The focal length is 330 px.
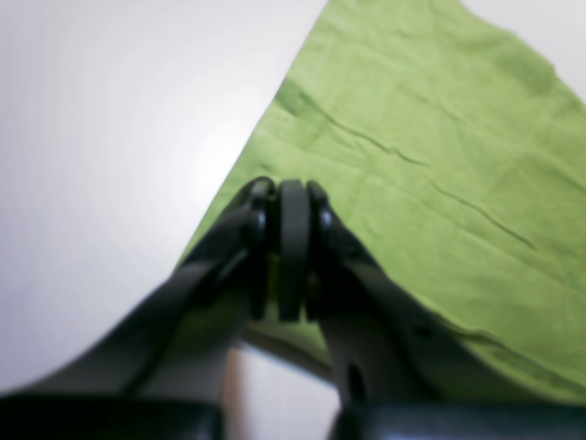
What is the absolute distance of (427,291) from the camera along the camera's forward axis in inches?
7.72

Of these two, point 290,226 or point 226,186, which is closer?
point 290,226

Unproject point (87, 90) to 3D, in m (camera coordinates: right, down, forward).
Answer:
(-0.102, -0.065, 0.161)

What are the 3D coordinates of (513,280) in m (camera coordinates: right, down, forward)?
(0.140, 0.039, 0.216)

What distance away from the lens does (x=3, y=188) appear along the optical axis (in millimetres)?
141

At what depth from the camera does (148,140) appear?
165 millimetres

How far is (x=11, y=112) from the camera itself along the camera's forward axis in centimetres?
14.8

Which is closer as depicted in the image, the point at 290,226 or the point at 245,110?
the point at 290,226

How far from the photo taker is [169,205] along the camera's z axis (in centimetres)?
16.2

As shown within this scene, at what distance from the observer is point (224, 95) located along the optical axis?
183 millimetres

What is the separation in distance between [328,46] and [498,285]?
0.602 feet

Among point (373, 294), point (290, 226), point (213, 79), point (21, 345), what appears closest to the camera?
point (373, 294)

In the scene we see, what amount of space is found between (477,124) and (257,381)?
0.713 ft

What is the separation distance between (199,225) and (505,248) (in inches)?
7.59

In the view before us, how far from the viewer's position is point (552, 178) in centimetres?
24.7

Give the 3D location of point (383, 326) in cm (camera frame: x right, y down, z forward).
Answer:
(1.7, 2.0, 6.4)

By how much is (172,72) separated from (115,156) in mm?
56

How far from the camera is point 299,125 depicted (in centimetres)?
19.1

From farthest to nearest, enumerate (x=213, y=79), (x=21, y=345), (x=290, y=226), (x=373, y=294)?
(x=213, y=79) > (x=21, y=345) > (x=290, y=226) > (x=373, y=294)

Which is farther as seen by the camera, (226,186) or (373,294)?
(226,186)

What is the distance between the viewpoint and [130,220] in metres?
0.15

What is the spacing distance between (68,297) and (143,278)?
0.03 meters

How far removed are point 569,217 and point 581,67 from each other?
14.4cm
